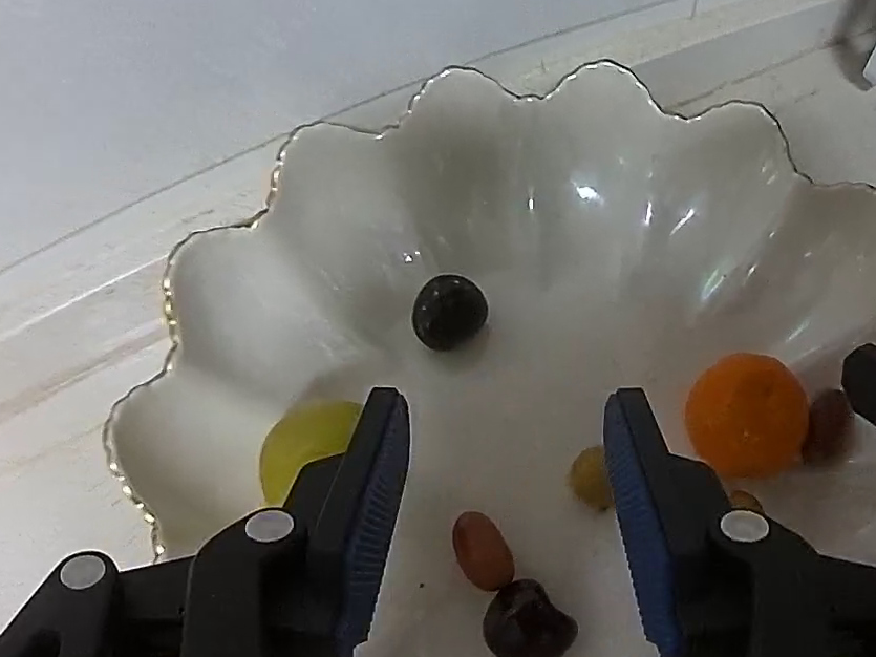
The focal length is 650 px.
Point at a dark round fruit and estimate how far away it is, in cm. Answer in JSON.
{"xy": [449, 312], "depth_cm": 23.7}
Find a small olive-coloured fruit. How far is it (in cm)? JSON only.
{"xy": [589, 477], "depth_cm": 21.0}
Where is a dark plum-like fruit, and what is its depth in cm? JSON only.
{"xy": [529, 621], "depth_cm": 17.2}
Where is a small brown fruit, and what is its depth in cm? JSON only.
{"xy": [825, 424], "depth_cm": 21.3}
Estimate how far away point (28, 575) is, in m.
0.188
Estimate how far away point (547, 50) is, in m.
0.283
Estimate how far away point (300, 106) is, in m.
0.236
